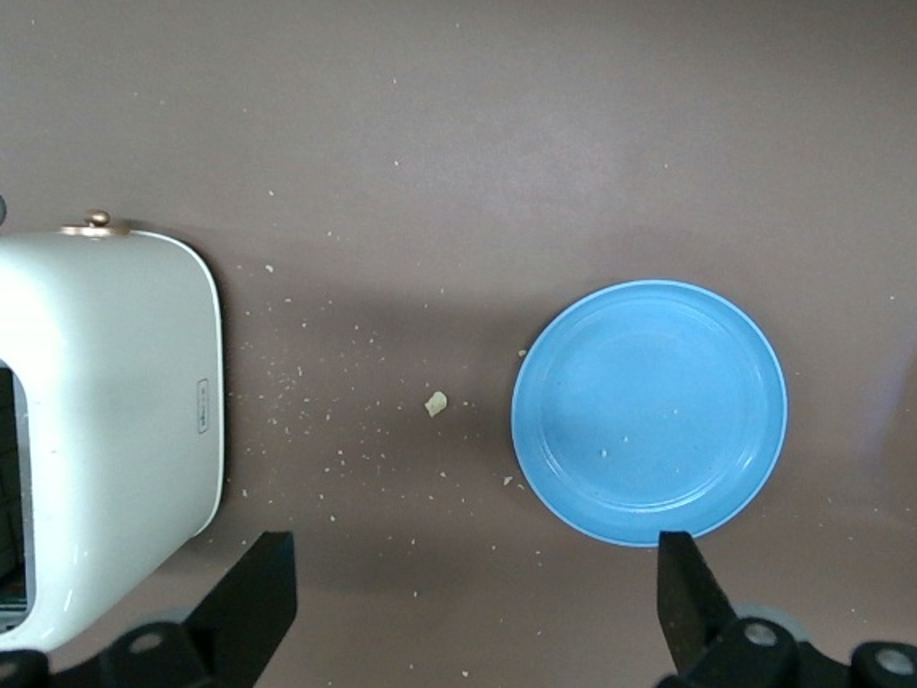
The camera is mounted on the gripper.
In standard image coordinates, is the x value of the toaster greater than half the image width?
Answer:
No.
Pushed sideways the long way to the frame's border, which border does the toaster hit, right or left?
Answer:
Right.
